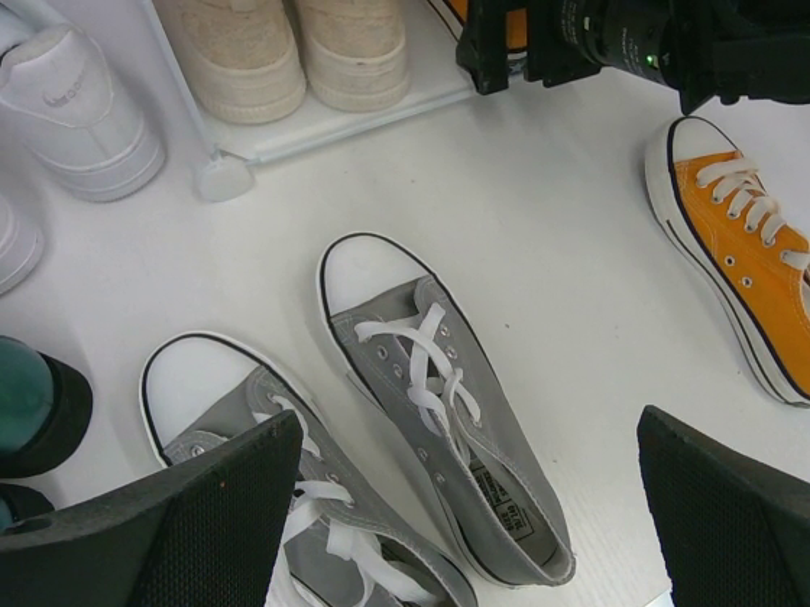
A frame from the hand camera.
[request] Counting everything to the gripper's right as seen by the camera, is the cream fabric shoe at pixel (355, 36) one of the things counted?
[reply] no
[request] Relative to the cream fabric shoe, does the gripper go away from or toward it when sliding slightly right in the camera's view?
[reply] away from
